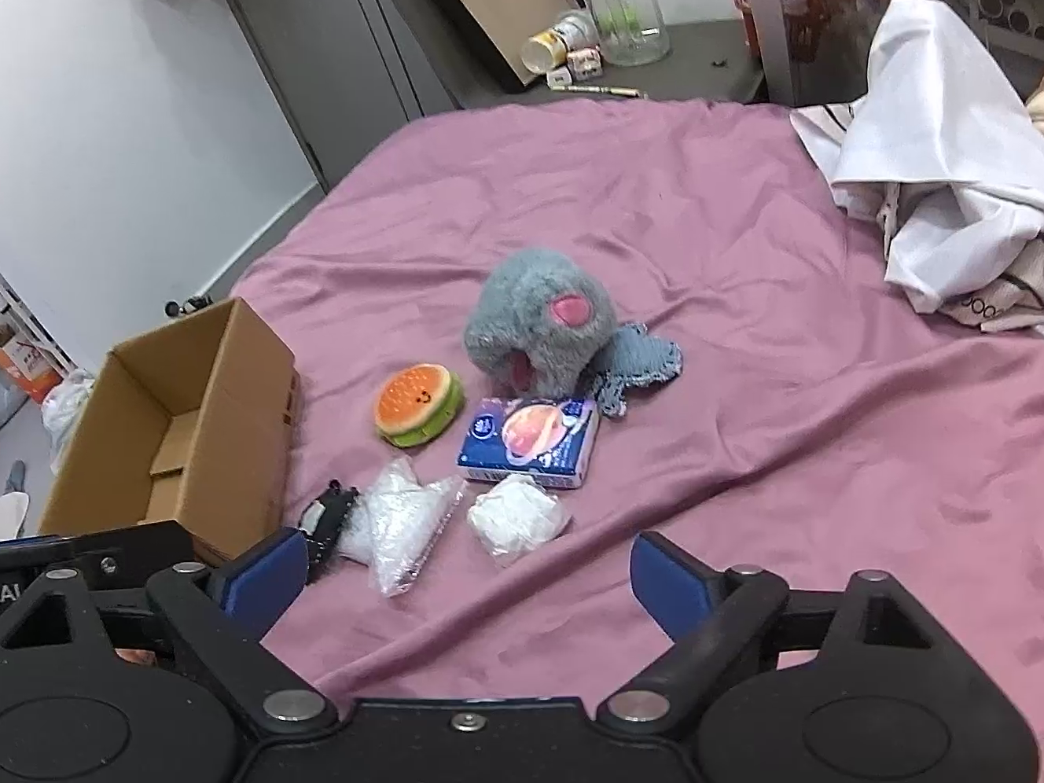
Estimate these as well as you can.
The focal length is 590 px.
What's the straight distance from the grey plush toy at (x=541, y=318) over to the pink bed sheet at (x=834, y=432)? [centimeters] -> roughly 16.8 centimeters
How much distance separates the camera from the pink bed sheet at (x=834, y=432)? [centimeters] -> roughly 26.3 centimeters
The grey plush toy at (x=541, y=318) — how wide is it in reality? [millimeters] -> roughly 75 millimeters
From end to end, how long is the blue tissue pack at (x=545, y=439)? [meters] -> roughly 0.071 meters
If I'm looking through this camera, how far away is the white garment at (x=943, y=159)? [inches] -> roughly 10.5 inches
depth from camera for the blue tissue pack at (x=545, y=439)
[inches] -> roughly 12.2 inches
